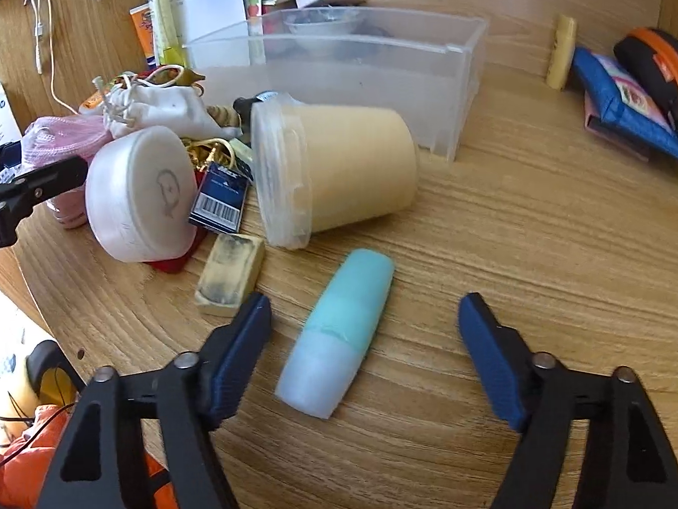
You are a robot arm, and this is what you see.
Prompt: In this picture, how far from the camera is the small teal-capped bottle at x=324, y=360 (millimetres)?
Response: The small teal-capped bottle at x=324, y=360 sits about 92 millimetres away.

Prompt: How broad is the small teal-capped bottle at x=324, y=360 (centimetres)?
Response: 2.3 centimetres or so.

